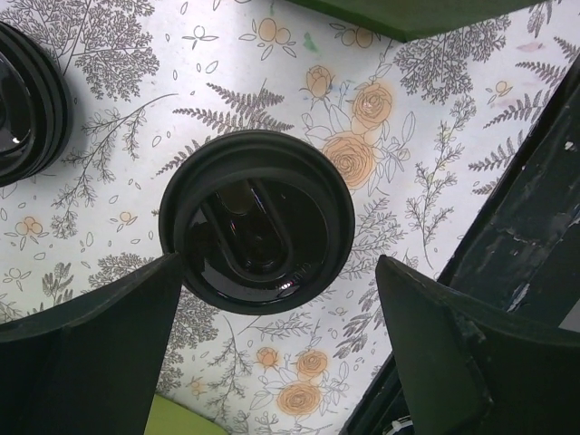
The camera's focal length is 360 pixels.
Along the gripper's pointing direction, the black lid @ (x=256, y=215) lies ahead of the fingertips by 14 millimetres.
